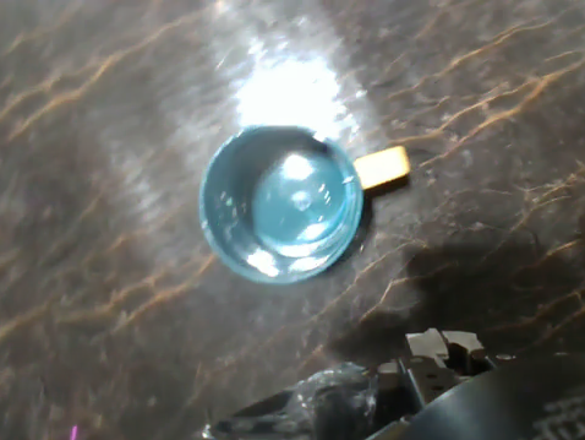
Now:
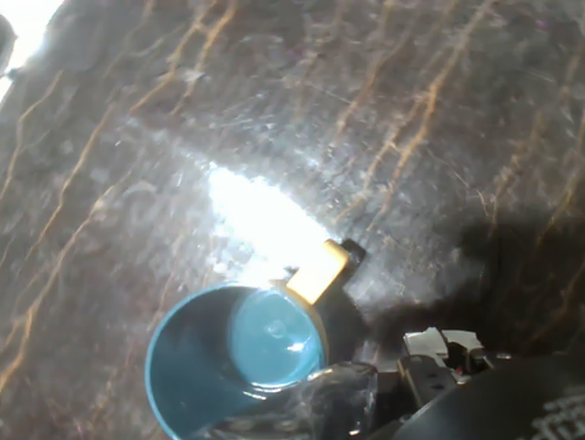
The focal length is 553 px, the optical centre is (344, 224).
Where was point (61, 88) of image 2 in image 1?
out of view
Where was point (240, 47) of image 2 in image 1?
out of view
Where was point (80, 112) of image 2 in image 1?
out of view
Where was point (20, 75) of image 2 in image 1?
out of view
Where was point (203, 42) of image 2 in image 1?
out of view
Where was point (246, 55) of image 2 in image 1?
out of view
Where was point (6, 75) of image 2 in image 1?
out of view
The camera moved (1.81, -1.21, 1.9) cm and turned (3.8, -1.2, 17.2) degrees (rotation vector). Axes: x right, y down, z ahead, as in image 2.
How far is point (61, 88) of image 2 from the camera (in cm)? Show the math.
Match in image 1: out of view, so can't triangulate
Estimated depth: about 35.9 cm
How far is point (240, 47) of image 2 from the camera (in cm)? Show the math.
Match in image 1: out of view, so can't triangulate
Estimated depth: about 35.9 cm
